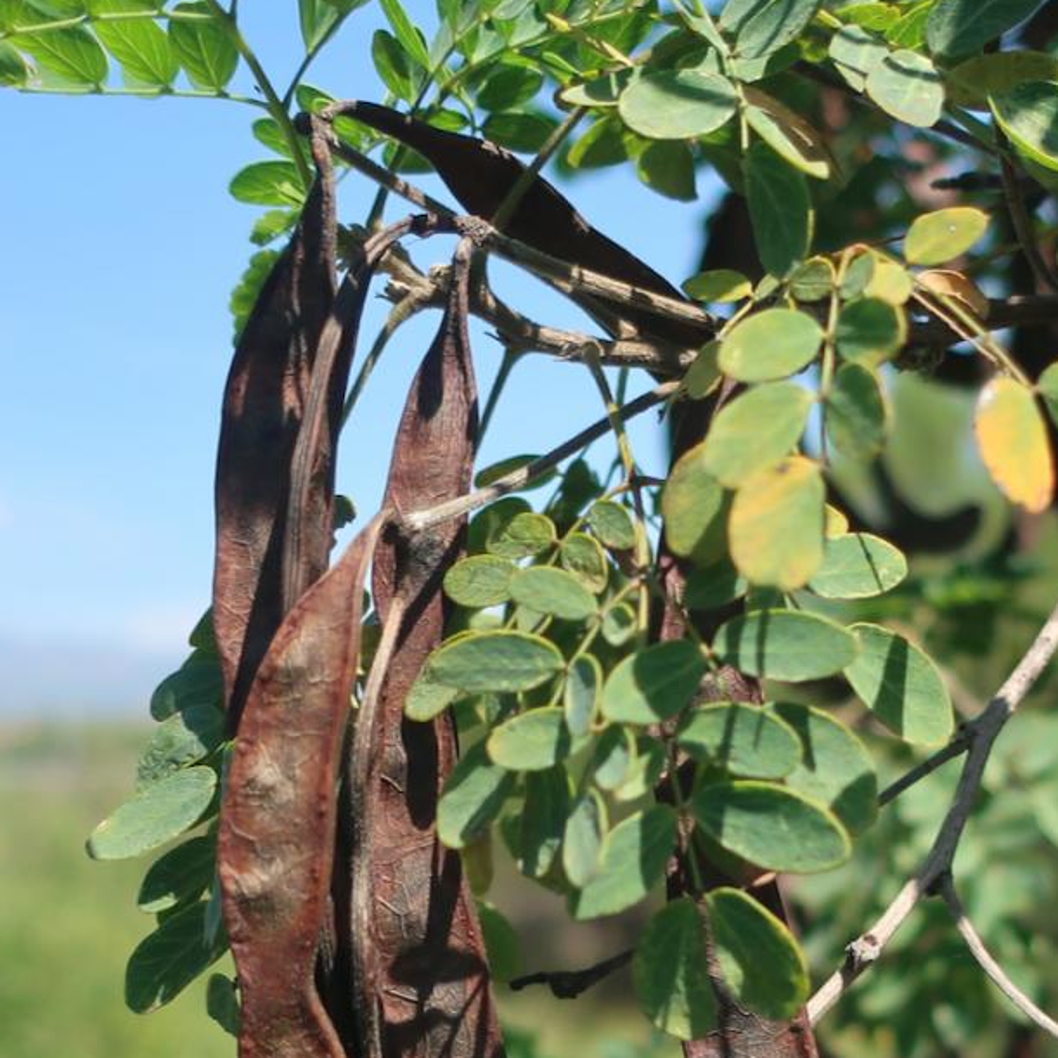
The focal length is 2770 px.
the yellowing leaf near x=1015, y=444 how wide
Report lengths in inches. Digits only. 0.3
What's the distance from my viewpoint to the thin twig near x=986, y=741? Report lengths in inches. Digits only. 11.1
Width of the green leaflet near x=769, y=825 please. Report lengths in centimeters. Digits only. 0.7
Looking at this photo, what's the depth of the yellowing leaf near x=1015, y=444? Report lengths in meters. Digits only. 0.265
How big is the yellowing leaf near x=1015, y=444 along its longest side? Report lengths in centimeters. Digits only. 1.3
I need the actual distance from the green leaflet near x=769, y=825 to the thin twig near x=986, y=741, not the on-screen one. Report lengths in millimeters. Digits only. 30
